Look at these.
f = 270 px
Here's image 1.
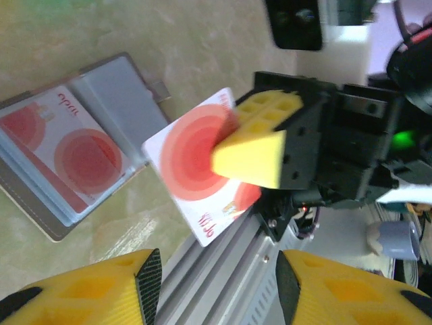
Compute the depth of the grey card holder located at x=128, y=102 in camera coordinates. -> 25.4 centimeters
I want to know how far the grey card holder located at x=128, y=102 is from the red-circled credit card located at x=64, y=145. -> 7.4 centimeters
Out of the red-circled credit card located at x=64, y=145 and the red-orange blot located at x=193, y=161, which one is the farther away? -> the red-circled credit card
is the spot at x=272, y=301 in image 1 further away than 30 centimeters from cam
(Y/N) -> Y
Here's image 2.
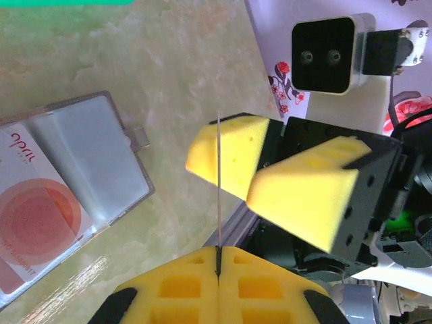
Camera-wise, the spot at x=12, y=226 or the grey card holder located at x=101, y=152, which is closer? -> the spot at x=12, y=226
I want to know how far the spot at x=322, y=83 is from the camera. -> 15.7 centimeters
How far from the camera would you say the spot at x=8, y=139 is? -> 16.3 centimeters
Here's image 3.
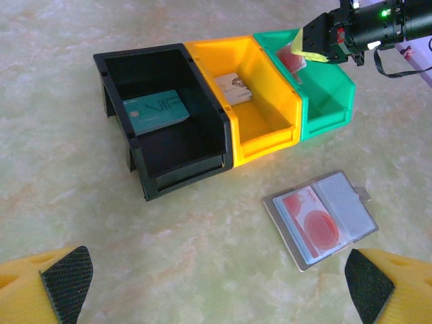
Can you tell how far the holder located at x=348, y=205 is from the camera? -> 39.2 centimeters
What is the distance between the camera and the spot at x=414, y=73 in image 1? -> 18.5 centimeters
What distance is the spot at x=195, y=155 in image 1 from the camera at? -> 14.0 centimeters
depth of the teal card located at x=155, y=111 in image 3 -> 37.9 centimeters
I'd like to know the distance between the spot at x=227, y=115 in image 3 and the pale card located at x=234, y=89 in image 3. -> 13.3 centimeters
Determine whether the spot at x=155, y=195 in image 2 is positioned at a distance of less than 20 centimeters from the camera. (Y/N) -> N
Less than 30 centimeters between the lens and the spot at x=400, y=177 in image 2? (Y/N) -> Y
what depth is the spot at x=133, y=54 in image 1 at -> 27.9 centimeters
